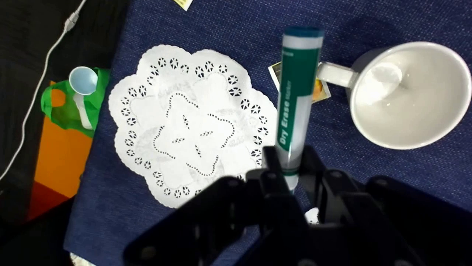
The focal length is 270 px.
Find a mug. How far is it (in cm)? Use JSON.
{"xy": [409, 106], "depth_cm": 27.9}
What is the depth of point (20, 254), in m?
0.62
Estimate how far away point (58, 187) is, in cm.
157.7
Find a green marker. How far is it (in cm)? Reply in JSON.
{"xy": [299, 81], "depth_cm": 13.2}
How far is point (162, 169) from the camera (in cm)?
40.9
